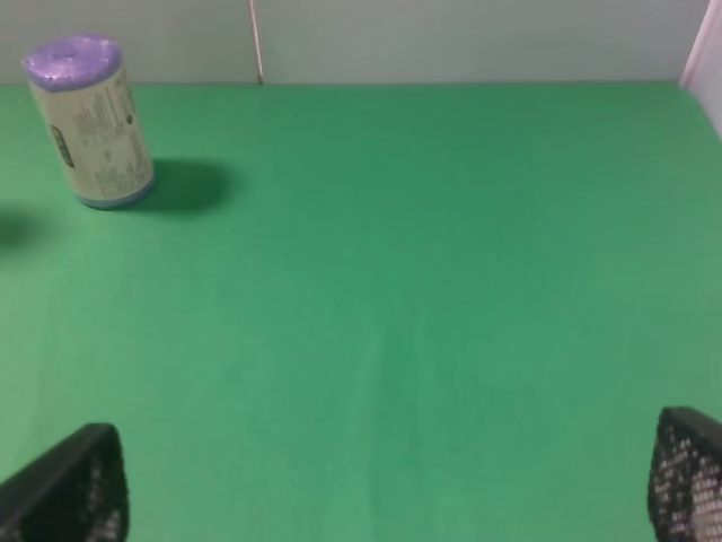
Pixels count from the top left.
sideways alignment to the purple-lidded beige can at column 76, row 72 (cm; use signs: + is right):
-18.2
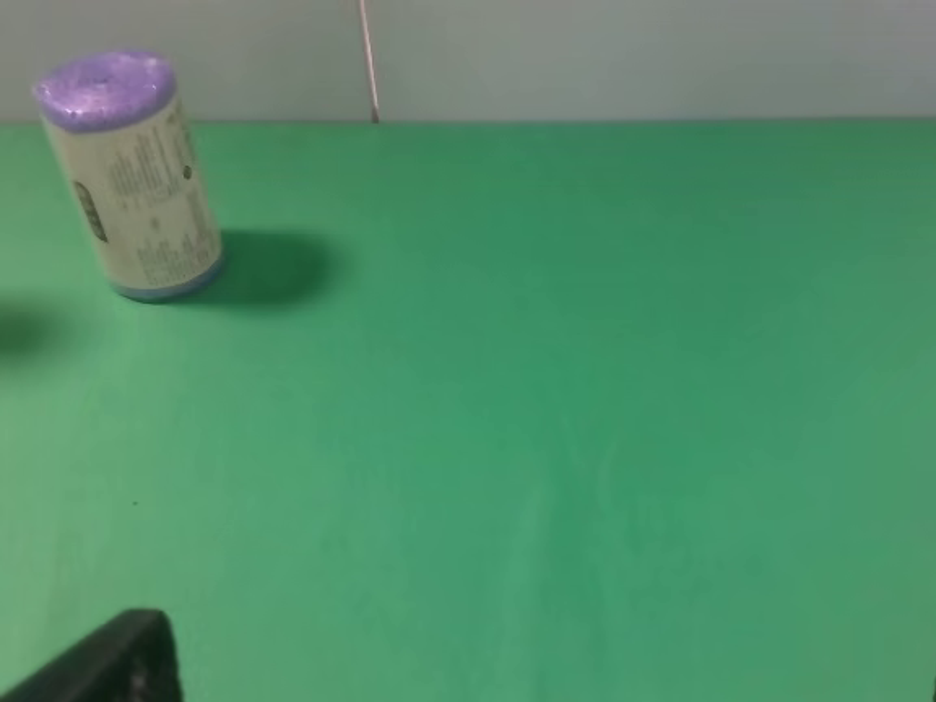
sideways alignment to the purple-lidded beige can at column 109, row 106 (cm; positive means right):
-18.2
